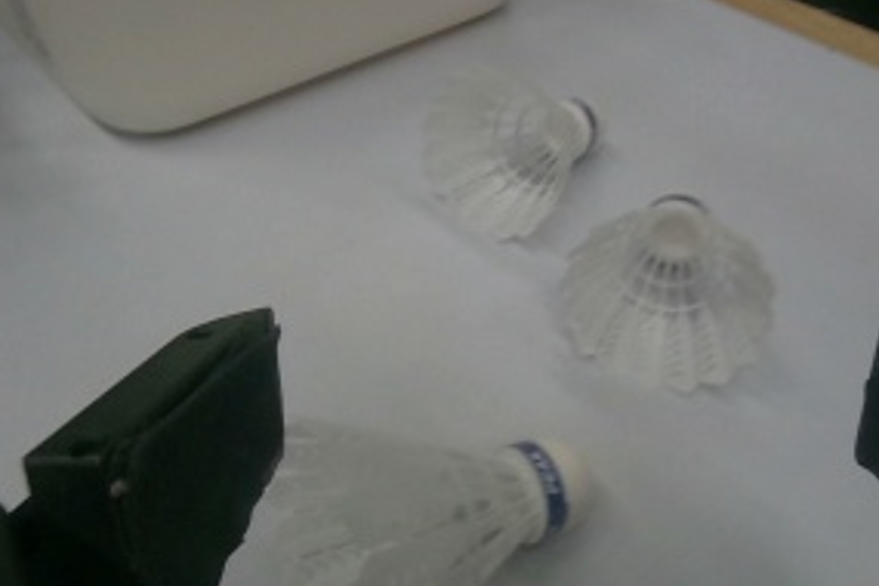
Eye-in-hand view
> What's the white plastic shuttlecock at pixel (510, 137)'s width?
Approximately 6.0 cm
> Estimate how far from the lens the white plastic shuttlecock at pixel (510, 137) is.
Approximately 27.1 cm
